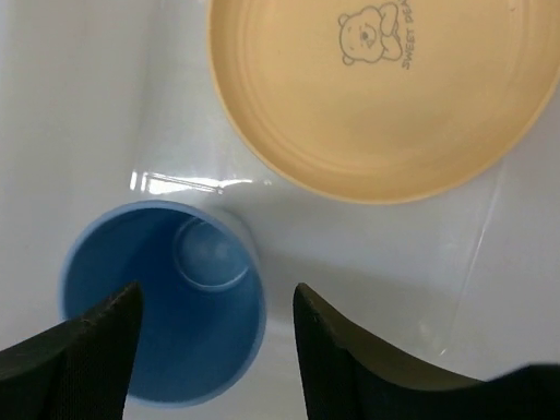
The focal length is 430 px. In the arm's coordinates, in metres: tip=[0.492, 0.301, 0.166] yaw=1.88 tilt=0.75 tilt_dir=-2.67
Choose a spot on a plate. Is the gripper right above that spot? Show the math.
Plate: pixel (378, 88)
Spot straight below the gripper: (258, 236)
Error right in the image ≈ 0.075 m
Error up in the image ≈ 0.097 m
Image right, in the arm's axes = (cos(yaw), sin(yaw)) = (cos(1.88), sin(1.88)) = (-0.304, 0.953)
Image up, in the arm's axes = (-sin(yaw), cos(yaw)) = (-0.953, -0.304)
Move = error right × image right + error up × image up = 0.075 × (-0.304, 0.953) + 0.097 × (-0.953, -0.304) = (-0.115, 0.042) m
Goal = tip + move = (0.492, 0.301) + (-0.115, 0.042) = (0.377, 0.343) m
Length of the move = √((-0.115)² + 0.042²) = 0.122 m
Lined up (within 0.02 m)? 0.122 ≥ 0.02, so no
